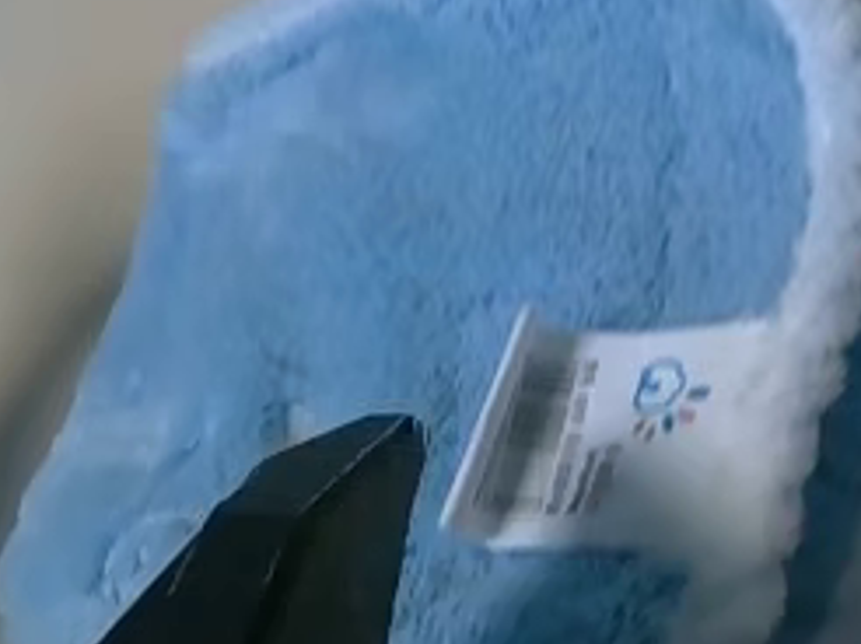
Would a finger opening of 13 millimeters be too small for the white tag? Reply YES or NO.
Answer: YES
For horizontal centring in the photo, must the towel located at <663, 96> travel left or right?
Answer: left
How must the towel located at <663, 96> translate in the camera frame (left/right, up/down, forward/back) to arrive where the white tag located at <617, 439> is?
Answer: left 5 millimeters, then down 38 millimeters, then back 13 millimeters
